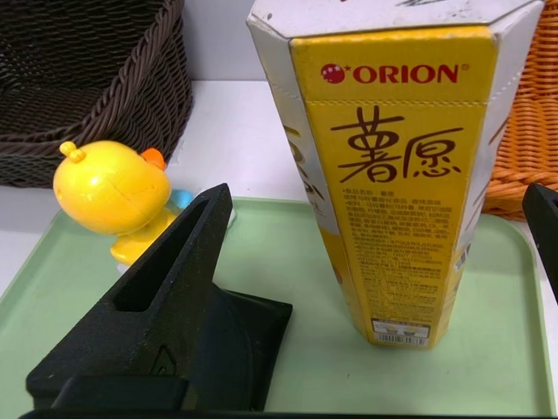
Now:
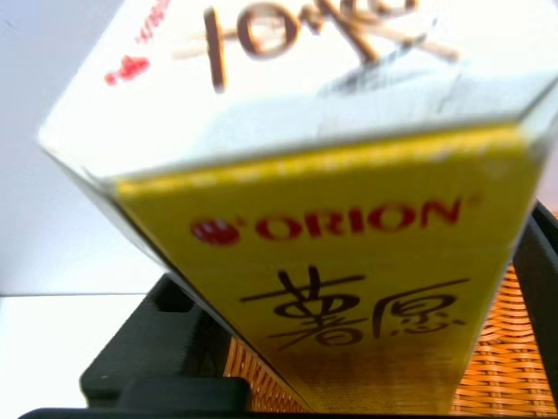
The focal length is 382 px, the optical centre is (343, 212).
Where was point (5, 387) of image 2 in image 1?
[225, 126]
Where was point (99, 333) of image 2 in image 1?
hidden
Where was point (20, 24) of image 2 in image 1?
out of view
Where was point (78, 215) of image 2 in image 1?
out of view
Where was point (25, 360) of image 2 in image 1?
[234, 113]
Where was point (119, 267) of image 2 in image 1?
hidden
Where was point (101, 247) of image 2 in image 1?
hidden
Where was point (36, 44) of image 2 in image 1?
out of view
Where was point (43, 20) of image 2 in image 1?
out of view
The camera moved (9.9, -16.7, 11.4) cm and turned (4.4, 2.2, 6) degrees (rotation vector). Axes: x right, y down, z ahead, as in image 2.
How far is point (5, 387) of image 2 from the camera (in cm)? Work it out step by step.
Match in image 1: (225, 126)
Lens distortion: small
Corrected for the turn = (225, 126) rotated by (-4.4, -2.2, -6) degrees = (204, 169)
Disparity in y = 169 - 387 = -218 px
Pixels from centre = 169 - 212 = -43 px
Depth = (focal length * move down - pixels from centre * move ahead) / disparity = (382 * (-16.7) - (-43) * 11.4) / (-218) = (-6379.4 - (-490.2)) / (-218) = -5889.2 / (-218) = 27.0 cm
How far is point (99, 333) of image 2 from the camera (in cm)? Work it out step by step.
Match in image 1: hidden, so can't triangulate
Depth by eye ~ 28.4 cm
